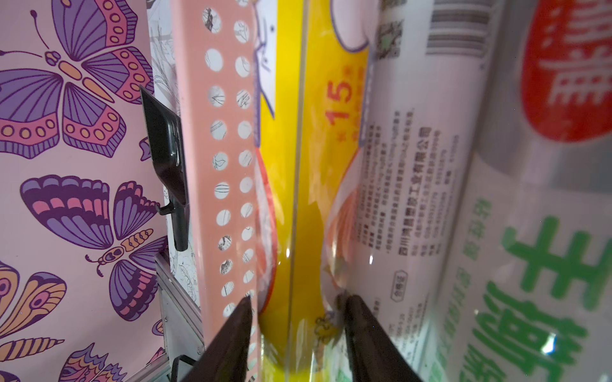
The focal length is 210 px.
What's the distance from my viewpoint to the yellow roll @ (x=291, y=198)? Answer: 66 mm
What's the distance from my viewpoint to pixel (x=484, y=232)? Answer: 68 mm
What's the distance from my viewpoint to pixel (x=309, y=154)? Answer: 62 mm
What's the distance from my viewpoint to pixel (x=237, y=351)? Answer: 70 mm
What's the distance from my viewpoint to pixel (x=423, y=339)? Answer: 91 mm
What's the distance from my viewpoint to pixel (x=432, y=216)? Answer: 75 mm
